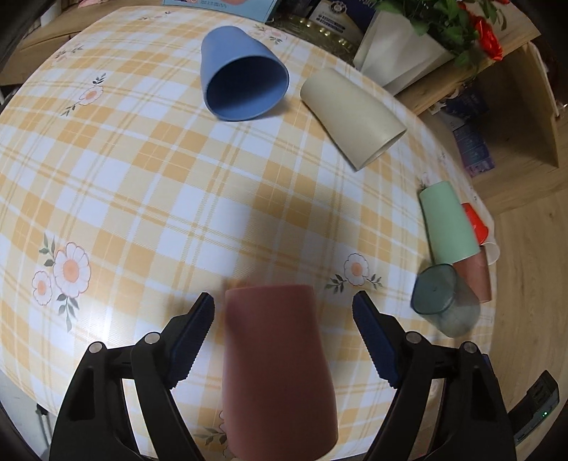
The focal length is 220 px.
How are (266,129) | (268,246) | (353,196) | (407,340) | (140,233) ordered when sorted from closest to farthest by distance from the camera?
(407,340), (140,233), (268,246), (266,129), (353,196)

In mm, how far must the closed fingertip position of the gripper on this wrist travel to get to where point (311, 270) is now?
48

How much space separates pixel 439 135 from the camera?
45.8cm

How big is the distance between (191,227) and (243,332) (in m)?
0.081

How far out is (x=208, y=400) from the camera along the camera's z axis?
117 mm

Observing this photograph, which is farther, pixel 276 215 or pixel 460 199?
pixel 460 199

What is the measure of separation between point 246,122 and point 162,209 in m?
0.108

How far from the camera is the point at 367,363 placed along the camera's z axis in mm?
174

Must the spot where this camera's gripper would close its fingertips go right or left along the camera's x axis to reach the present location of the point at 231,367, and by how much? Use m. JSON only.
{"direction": "left", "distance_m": 0.027}

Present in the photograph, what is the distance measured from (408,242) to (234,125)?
0.752 feet

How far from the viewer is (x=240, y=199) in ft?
0.531

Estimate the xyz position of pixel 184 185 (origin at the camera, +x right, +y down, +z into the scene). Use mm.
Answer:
(-72, -37, 147)

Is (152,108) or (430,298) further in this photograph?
(430,298)

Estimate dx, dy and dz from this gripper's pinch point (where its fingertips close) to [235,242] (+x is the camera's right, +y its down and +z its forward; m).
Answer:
(-0.033, -0.030, 0.023)

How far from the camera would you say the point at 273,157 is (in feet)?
0.599

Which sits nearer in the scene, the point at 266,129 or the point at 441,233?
the point at 266,129

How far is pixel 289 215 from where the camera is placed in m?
0.175

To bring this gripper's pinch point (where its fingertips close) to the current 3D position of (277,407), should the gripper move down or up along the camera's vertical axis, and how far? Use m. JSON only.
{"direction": "down", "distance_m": 0.047}

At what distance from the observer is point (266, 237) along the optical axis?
0.537 feet

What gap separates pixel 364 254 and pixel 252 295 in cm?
12.6

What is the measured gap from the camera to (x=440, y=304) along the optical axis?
171mm

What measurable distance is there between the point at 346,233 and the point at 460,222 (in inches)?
6.39

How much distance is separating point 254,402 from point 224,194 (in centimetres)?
13.8

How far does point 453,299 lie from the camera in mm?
161

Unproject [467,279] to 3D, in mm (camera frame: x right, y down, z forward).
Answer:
(282, 68, 240)

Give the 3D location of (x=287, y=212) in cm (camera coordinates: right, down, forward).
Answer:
(0.4, -1.9, 17.5)

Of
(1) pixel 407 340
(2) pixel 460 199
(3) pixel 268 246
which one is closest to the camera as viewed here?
(1) pixel 407 340
